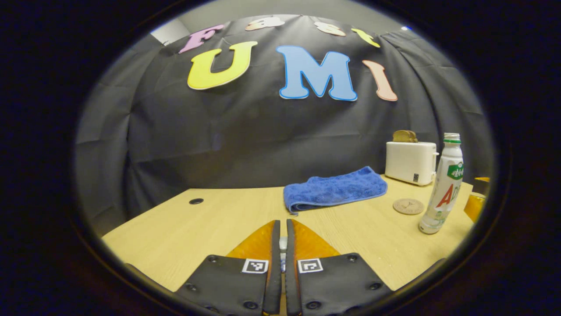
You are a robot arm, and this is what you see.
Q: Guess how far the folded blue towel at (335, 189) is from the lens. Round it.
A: approximately 15 inches
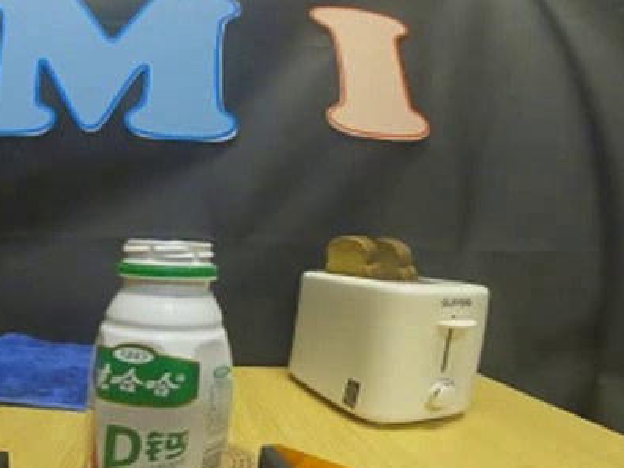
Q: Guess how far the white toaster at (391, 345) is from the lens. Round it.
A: approximately 17 inches
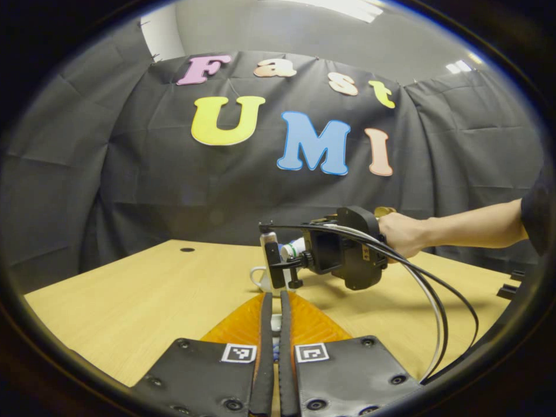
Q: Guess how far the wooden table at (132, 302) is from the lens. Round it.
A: approximately 9 inches
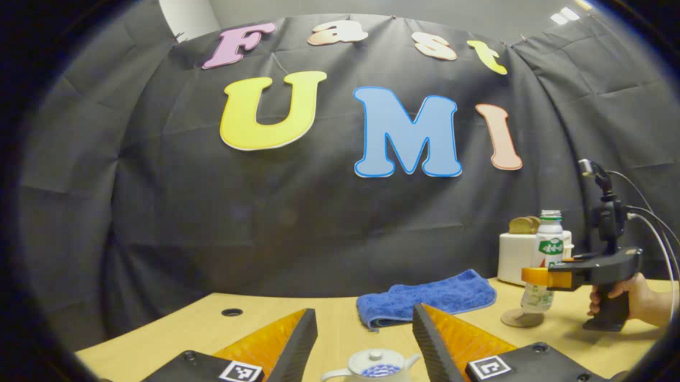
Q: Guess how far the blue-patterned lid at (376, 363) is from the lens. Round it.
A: approximately 7 inches
